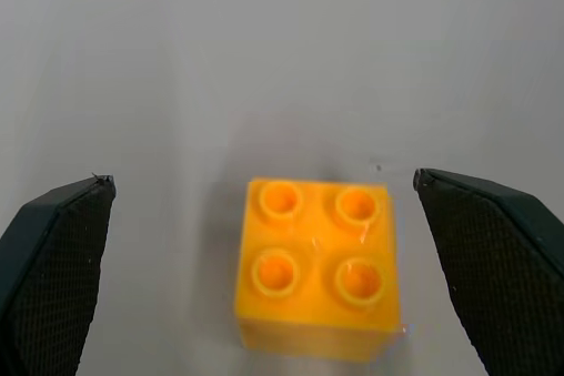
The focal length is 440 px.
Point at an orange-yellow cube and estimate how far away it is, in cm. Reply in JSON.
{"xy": [319, 264], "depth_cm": 9.7}
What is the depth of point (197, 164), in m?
0.149
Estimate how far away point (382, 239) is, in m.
0.099
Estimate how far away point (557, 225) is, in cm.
6.8
